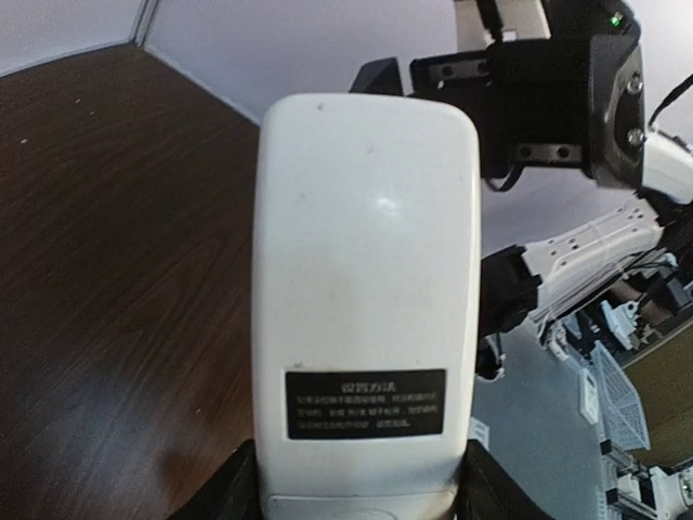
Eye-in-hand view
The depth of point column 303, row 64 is 54 cm.
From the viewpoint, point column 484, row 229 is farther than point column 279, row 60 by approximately 9 cm.
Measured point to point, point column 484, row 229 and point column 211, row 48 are 61 cm apart.
